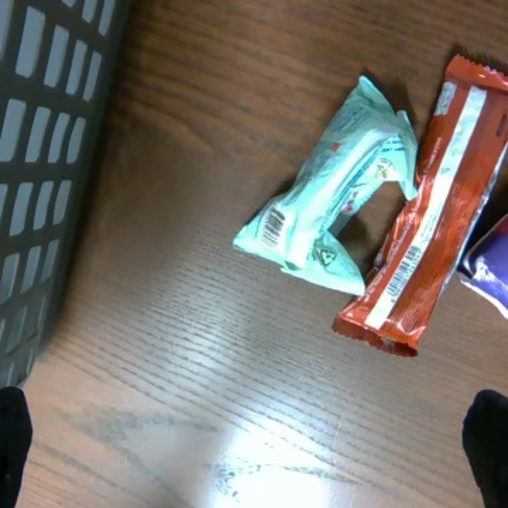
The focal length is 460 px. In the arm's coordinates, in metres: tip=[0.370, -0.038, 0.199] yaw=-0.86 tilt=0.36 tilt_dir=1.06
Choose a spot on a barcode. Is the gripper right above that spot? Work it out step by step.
Barcode: at (275, 218)
Going straight down, the gripper lands at: (284, 269)
Error right in the picture ~ -0.003 m
Error up in the picture ~ 0.034 m
Picture right, in the arm's axes = (cos(yaw), sin(yaw)) = (cos(-0.86), sin(-0.86)) = (0.652, -0.758)
Picture up, in the arm's axes = (-sin(yaw), cos(yaw)) = (0.758, 0.652)
Move = error right * picture right + error up * picture up = -0.003 * (0.652, -0.758) + 0.034 * (0.758, 0.652) = (0.024, 0.024) m
New position = tip + move = (0.370, -0.038) + (0.024, 0.024) = (0.394, -0.014) m
Distance to move = sqrt(0.024**2 + 0.024**2) = 0.034 m
Lined up (within 0.02 m)? 0.034 >= 0.02, so no
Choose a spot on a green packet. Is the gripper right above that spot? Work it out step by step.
Green packet: at (363, 154)
Going straight down, the gripper lands at: (284, 269)
Error right in the picture ~ 0.042 m
Error up in the picture ~ 0.068 m
Picture right, in the arm's axes = (cos(yaw), sin(yaw)) = (cos(-0.86), sin(-0.86)) = (0.652, -0.758)
Picture up, in the arm's axes = (-sin(yaw), cos(yaw)) = (0.758, 0.652)
Move = error right * picture right + error up * picture up = 0.042 * (0.652, -0.758) + 0.068 * (0.758, 0.652) = (0.079, 0.013) m
New position = tip + move = (0.370, -0.038) + (0.079, 0.013) = (0.449, -0.025) m
Distance to move = sqrt(0.079**2 + 0.013**2) = 0.080 m
Lined up (within 0.02 m)? 0.080 >= 0.02, so no
